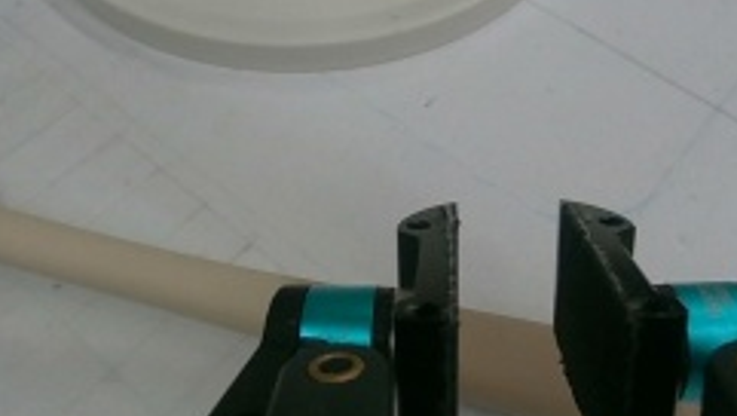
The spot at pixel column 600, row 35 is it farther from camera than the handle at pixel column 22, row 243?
yes
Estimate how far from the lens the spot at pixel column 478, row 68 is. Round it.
about 22 cm
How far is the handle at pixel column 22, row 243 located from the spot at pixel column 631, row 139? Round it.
about 18 cm
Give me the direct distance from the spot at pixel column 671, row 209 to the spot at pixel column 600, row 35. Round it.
about 7 cm
